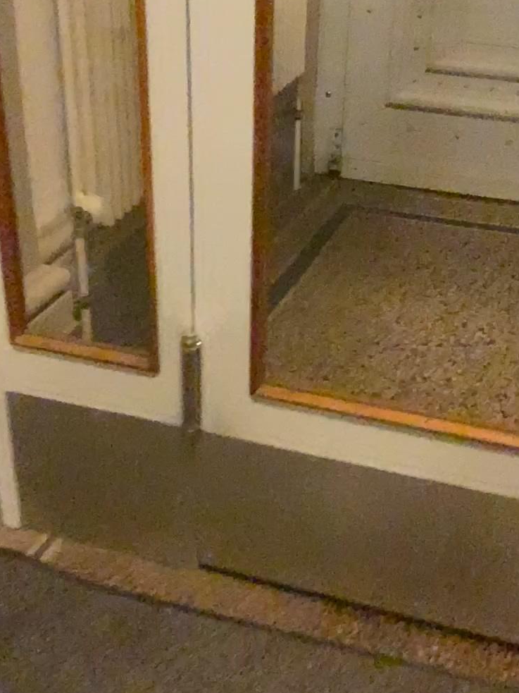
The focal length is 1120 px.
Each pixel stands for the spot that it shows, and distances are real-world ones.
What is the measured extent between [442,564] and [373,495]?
0.17 meters

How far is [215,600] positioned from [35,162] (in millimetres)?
1037

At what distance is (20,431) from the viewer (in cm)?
211

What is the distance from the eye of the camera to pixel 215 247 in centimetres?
178

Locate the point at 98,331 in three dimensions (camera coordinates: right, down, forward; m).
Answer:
(-0.40, -0.04, 2.82)

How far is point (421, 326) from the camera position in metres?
3.12

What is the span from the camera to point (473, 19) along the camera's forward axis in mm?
3752

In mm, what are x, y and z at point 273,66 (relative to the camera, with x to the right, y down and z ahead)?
(46, -918, 3745)

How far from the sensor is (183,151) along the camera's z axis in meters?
1.72

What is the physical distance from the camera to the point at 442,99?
389 centimetres

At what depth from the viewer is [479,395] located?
9.21 ft

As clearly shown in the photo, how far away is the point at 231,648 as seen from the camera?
1.94 m

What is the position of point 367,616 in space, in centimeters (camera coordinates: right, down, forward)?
(19, 48, 198)

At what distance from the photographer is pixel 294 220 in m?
3.79
